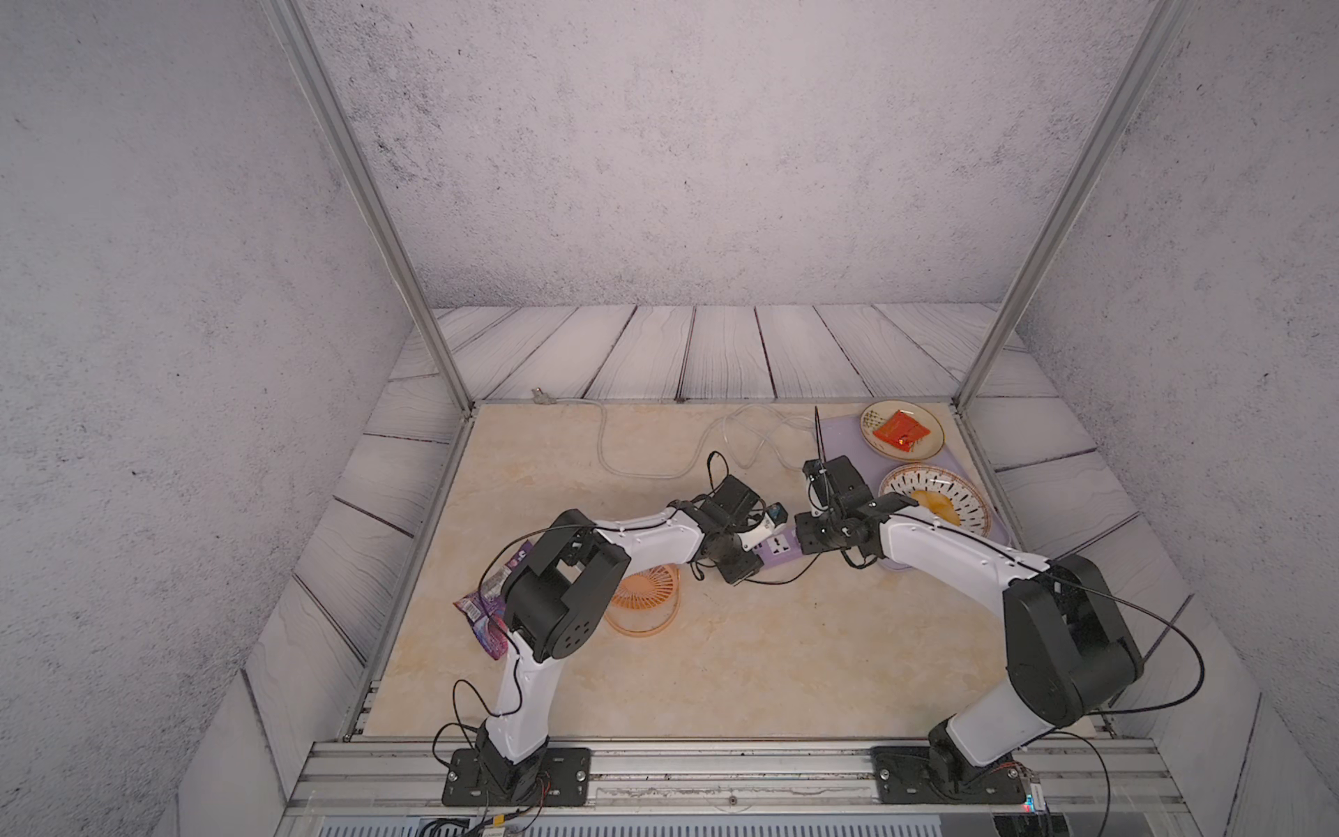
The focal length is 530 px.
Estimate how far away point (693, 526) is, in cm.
68.9
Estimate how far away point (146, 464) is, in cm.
53.0
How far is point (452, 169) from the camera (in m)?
0.878
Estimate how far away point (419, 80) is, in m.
0.781
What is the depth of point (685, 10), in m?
0.725
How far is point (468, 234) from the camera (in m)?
0.961
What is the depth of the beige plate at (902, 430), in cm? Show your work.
Physical span ≈ 18.0 cm
Endpoints: (859, 430), (944, 430)
Span in pixels = 944 − 859 = 85 px
Depth = focal length × physical span ÷ span in pixels = 530 × 18.0 ÷ 85 = 112.2 cm
